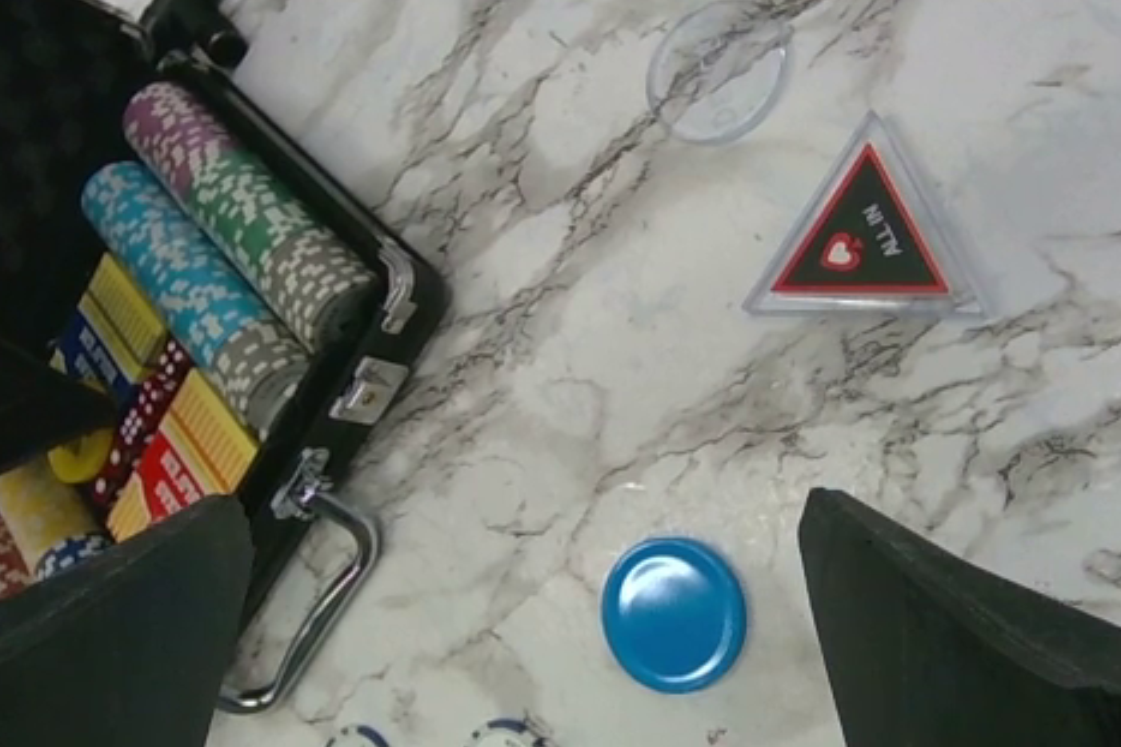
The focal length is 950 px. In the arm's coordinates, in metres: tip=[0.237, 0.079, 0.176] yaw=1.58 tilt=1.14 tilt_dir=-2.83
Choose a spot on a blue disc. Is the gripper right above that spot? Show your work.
Blue disc: pixel (675, 604)
Going straight down, the gripper lands at: (839, 533)
Error right in the image ≈ -0.055 m
Error up in the image ≈ -0.021 m
Image right, in the arm's axes = (cos(yaw), sin(yaw)) = (cos(1.58), sin(1.58)) = (-0.009, 1.000)
Image up, in the arm's axes = (-sin(yaw), cos(yaw)) = (-1.000, -0.009)
Move = error right × image right + error up × image up = -0.055 × (-0.009, 1.000) + (-0.021) × (-1.000, -0.009) = (0.021, -0.055) m
Target = tip + move = (0.237, 0.079) + (0.021, -0.055) = (0.258, 0.024) m
Distance to move = √(0.021² + (-0.055)²) = 0.059 m
Lined up (within 0.02 m)? 0.059 ≥ 0.02, so no
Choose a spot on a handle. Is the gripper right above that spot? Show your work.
Handle: pixel (310, 500)
Going straight down, the gripper lands at: (839, 533)
Error right in the image ≈ -0.195 m
Error up in the image ≈ 0.017 m
Image right, in the arm's axes = (cos(yaw), sin(yaw)) = (cos(1.58), sin(1.58)) = (-0.009, 1.000)
Image up, in the arm's axes = (-sin(yaw), cos(yaw)) = (-1.000, -0.009)
Move = error right × image right + error up × image up = -0.195 × (-0.009, 1.000) + 0.017 × (-1.000, -0.009) = (-0.015, -0.195) m
Target = tip + move = (0.237, 0.079) + (-0.015, -0.195) = (0.222, -0.116) m
Distance to move = √((-0.015)² + (-0.195)²) = 0.196 m
Lined up (within 0.02 m)? 0.196 ≥ 0.02, so no
